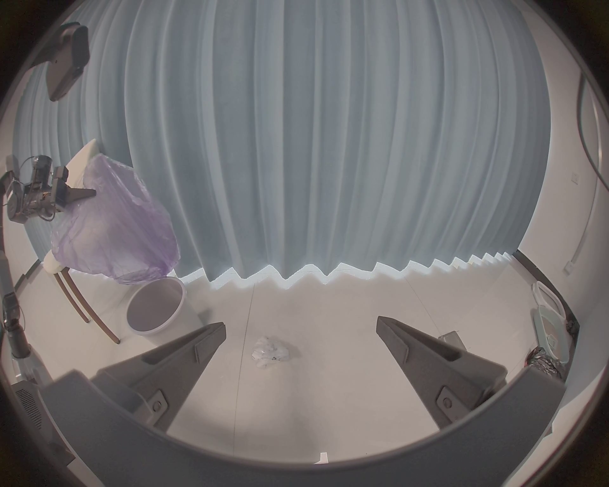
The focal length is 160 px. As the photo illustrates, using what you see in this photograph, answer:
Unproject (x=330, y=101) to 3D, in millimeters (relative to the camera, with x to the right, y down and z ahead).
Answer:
(80, -434, 396)

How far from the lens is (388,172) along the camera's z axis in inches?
20.43

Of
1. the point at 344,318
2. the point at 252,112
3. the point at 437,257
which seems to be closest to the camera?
the point at 252,112

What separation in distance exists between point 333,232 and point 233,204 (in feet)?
1.294

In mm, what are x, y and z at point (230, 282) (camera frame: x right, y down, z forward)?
(-372, 189, 775)

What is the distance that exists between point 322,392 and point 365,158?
771 mm

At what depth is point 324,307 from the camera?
0.675m

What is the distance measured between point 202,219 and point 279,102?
505mm

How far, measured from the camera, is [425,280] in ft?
2.522

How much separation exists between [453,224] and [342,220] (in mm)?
590

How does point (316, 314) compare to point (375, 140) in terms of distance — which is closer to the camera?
point (375, 140)

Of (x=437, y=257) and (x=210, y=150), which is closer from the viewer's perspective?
(x=210, y=150)

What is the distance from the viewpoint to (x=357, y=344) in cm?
53.5

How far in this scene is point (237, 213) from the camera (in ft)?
1.920

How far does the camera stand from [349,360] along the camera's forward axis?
486 millimetres

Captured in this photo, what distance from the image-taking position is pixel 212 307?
0.650 metres

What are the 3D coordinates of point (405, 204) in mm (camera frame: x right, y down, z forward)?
(412, -163, 593)

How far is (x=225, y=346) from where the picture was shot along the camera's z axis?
1.684ft

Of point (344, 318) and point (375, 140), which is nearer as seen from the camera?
point (375, 140)

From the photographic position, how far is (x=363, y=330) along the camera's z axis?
1.901ft

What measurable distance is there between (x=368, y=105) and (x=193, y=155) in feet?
2.007

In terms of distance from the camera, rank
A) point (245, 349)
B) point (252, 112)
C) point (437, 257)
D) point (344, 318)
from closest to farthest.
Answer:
point (252, 112) < point (245, 349) < point (344, 318) < point (437, 257)

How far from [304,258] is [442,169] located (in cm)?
73.0
